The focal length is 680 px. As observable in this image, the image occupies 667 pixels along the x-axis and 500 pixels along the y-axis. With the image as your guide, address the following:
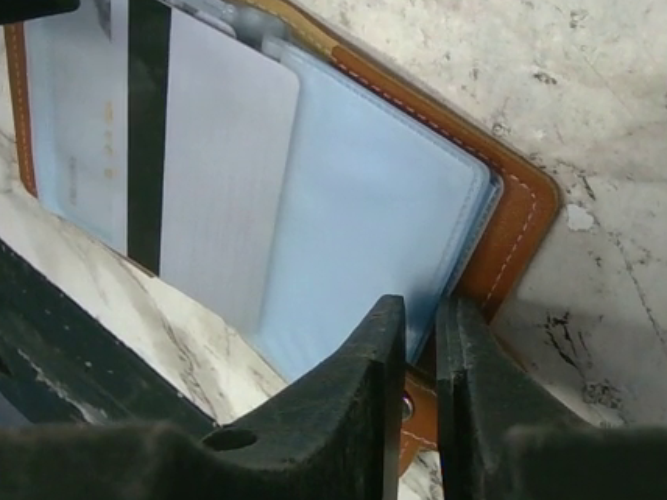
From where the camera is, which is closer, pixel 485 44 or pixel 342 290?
pixel 485 44

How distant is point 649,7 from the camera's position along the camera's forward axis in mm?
100

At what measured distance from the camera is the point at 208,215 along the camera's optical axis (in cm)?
19.5

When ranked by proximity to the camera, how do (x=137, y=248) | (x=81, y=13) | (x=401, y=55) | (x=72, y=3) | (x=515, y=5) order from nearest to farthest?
(x=515, y=5) → (x=401, y=55) → (x=72, y=3) → (x=81, y=13) → (x=137, y=248)

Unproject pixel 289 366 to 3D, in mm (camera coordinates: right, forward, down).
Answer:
(-12, 200, 33)

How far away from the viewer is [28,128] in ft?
0.766

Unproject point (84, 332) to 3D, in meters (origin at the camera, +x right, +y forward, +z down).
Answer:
(-0.105, 0.317, 0.036)

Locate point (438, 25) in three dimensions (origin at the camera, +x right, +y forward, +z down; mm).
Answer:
(21, 129, -44)

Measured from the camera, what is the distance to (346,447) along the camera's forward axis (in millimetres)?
74

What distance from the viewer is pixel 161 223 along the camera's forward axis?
21.1 centimetres

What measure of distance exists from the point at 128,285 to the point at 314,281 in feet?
0.379

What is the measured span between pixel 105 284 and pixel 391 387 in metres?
0.196

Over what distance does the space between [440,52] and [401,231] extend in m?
0.040

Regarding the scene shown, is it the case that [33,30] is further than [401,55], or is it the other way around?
[33,30]

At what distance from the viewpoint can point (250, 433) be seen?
0.257 feet

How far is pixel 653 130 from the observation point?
107 millimetres

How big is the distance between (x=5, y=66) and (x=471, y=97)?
198 mm

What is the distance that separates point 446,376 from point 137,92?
0.420ft

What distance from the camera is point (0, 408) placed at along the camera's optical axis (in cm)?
44.8

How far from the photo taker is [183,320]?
250 millimetres

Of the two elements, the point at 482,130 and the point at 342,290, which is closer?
the point at 482,130

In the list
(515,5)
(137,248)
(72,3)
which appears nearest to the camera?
(515,5)

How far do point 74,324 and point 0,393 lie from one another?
0.147 metres
